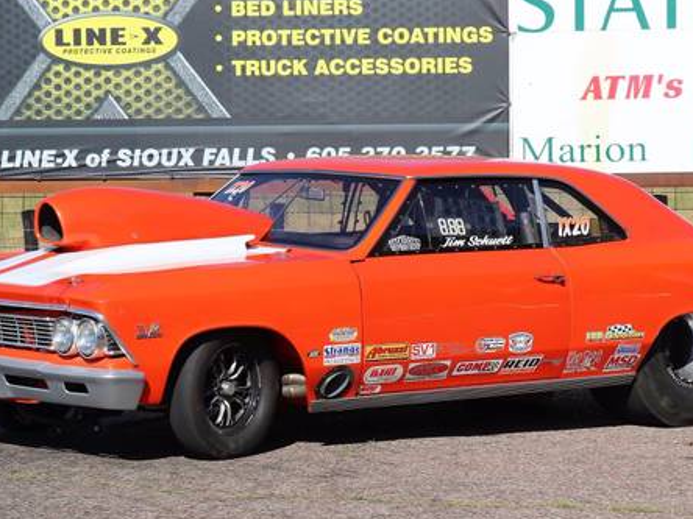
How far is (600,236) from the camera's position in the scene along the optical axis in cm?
900

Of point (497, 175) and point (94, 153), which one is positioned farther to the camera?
point (94, 153)

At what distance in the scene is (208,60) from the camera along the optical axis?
15.1m

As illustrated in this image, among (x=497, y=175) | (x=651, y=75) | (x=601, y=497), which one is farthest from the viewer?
(x=651, y=75)

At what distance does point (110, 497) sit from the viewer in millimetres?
6990

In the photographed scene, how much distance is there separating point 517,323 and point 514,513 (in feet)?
5.96

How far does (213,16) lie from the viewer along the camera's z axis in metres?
15.1

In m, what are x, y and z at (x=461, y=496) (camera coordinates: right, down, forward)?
(0.46, 0.95, 7.08)

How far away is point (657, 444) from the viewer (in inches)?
335

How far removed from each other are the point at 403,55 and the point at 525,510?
861 centimetres

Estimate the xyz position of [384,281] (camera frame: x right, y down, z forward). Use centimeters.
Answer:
(17, 10, 810)

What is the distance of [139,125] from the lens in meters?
15.1

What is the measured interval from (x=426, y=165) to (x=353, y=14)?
6.53 meters

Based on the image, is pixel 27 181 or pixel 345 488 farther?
pixel 27 181

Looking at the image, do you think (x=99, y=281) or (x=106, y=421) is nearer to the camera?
(x=99, y=281)

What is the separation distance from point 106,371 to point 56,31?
8.26 meters

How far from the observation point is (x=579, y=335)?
28.3 ft

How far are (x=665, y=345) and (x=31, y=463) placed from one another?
337 centimetres

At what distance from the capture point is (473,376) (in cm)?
839

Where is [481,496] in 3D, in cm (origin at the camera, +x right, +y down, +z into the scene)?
(54, 95, 709)

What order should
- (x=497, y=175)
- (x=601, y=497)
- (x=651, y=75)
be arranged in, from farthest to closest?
(x=651, y=75)
(x=497, y=175)
(x=601, y=497)

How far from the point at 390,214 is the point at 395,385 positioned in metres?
0.82

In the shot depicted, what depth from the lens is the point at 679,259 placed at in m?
8.99
